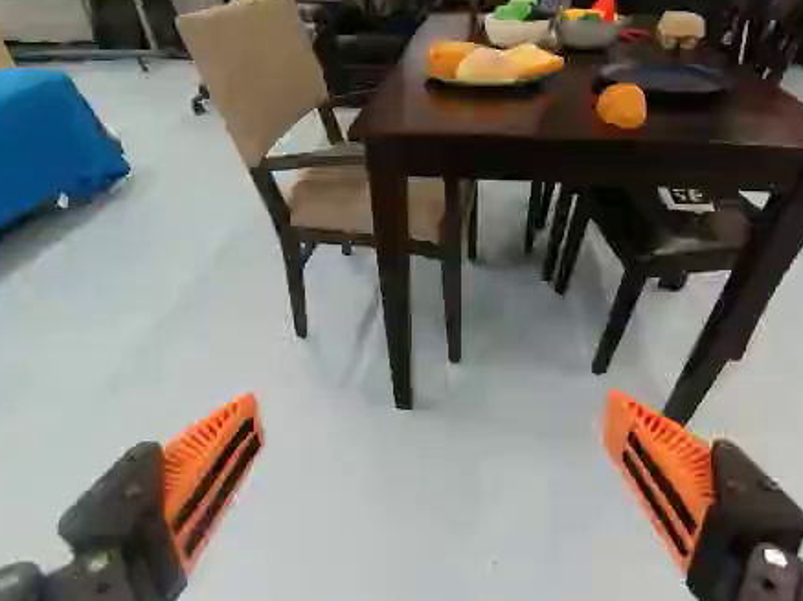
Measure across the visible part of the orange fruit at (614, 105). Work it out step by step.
Actual size ≈ 7.5 cm
Edge pixels: (594, 105), (645, 105)
Apparent size = 645 − 594 = 51 px
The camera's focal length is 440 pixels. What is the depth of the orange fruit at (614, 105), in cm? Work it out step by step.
Depth = focal length × actual size / apparent size = 440 × 7.5 / 51 = 64.7 cm
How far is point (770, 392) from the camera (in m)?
1.184
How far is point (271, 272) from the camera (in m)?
1.616
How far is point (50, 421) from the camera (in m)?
1.138
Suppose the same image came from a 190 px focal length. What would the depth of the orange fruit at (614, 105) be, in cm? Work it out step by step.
Depth = focal length × actual size / apparent size = 190 × 7.5 / 51 = 27.9 cm
